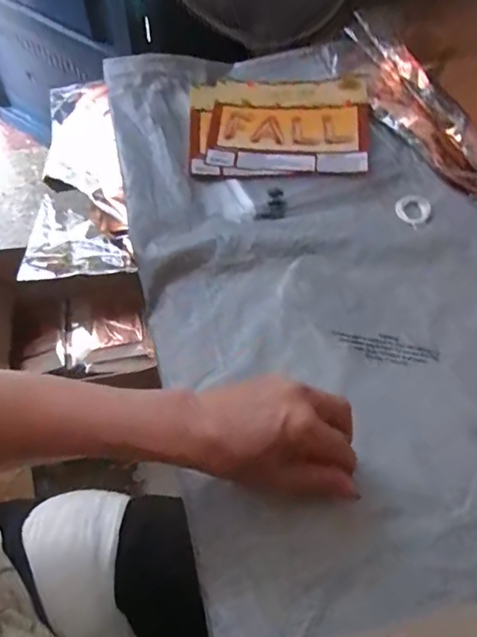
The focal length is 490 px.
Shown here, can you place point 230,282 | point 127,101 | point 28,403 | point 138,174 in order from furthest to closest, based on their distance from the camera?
1. point 127,101
2. point 138,174
3. point 230,282
4. point 28,403

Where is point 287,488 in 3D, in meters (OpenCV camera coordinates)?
(0.036, 0.123, 0.353)

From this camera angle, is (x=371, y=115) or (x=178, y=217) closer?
(x=178, y=217)

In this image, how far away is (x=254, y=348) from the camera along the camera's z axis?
467 millimetres

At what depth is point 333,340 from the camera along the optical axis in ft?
1.527

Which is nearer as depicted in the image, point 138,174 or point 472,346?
point 472,346

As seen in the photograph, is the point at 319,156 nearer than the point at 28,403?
No

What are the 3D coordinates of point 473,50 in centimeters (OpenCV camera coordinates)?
(38.5, -43.9, 80.2)

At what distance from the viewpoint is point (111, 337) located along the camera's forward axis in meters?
1.140

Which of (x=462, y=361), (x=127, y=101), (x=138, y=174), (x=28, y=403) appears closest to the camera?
(x=28, y=403)

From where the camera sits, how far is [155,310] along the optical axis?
492mm

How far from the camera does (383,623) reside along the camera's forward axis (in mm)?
344

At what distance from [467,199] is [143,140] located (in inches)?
15.04

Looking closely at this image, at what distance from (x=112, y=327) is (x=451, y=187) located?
80.9 cm

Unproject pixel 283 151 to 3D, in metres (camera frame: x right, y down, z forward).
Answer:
(0.054, -0.203, 0.596)

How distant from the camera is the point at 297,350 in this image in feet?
1.520

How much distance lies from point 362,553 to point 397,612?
4.3 cm

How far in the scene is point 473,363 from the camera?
450mm

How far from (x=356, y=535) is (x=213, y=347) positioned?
201mm

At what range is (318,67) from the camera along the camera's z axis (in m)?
0.686

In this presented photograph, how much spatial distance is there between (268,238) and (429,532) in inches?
12.39

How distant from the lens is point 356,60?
0.679m

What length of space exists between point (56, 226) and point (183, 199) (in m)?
0.158
